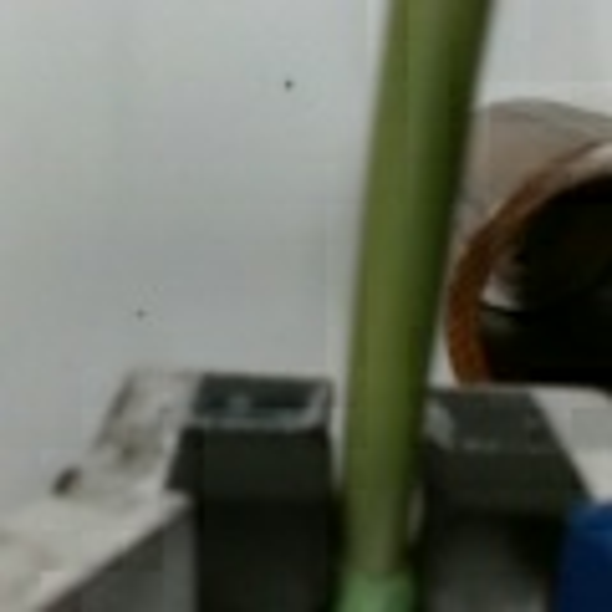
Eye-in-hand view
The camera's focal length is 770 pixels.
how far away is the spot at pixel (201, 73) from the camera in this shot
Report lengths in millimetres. 320 mm
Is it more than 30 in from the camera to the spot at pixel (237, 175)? no
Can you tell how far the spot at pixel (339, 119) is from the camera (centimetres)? 32.3 cm
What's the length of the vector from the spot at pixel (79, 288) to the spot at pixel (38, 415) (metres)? 0.069 m
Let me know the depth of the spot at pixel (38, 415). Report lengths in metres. 0.373 m
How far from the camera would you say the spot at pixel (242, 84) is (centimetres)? 32.1 cm
